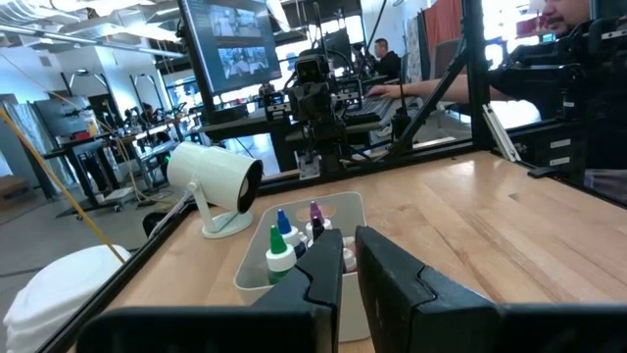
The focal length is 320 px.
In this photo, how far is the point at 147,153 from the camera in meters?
4.285

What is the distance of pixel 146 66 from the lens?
4.979 m

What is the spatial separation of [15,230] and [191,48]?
461.1cm

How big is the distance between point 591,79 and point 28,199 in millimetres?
6572

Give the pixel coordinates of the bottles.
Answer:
(278, 239)

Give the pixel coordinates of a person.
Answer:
(558,20)

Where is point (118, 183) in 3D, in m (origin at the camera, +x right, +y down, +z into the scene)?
(-2.583, 0.047, 4.110)

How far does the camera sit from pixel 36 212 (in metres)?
4.681

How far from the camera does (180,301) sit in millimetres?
436

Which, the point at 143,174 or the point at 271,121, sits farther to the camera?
the point at 143,174

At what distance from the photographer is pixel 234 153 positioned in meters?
0.602

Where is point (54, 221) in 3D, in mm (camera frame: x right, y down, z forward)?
(-3386, 528, 4062)

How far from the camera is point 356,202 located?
459 mm

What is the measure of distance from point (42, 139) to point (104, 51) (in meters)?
1.606

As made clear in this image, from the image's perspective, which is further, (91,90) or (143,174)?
(91,90)

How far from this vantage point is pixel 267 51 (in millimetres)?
1677

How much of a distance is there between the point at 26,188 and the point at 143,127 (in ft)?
7.520

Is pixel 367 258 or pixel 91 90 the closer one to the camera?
pixel 367 258

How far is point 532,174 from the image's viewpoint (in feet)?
1.857
